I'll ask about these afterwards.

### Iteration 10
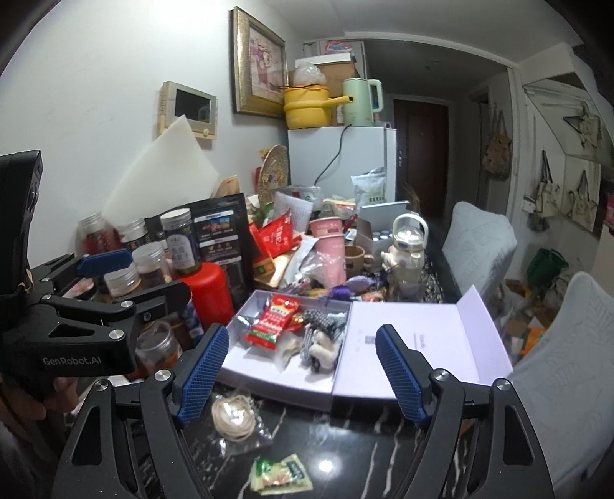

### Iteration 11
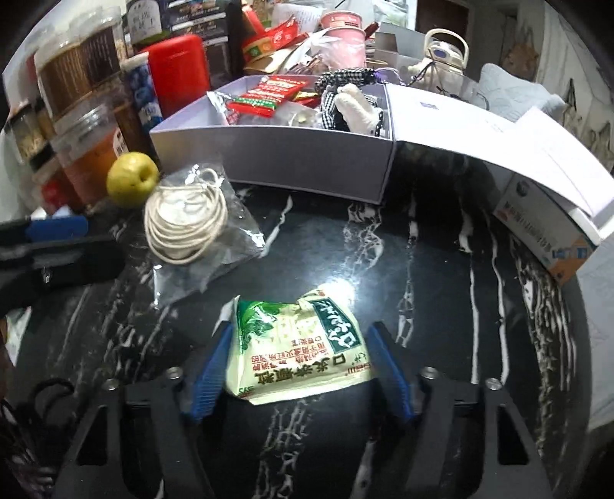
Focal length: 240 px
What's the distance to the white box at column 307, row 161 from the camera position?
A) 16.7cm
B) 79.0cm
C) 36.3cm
A
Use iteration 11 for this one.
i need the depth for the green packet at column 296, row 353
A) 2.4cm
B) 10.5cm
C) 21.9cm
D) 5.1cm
B
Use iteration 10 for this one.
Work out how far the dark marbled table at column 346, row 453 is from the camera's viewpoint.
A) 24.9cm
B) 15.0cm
A
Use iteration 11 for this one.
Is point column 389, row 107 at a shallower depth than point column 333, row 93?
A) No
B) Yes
B
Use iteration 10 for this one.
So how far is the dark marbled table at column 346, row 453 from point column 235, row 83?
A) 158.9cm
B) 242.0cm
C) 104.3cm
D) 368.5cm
C
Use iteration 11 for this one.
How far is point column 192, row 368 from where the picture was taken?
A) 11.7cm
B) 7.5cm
B
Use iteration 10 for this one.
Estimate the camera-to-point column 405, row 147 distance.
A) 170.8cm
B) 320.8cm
B
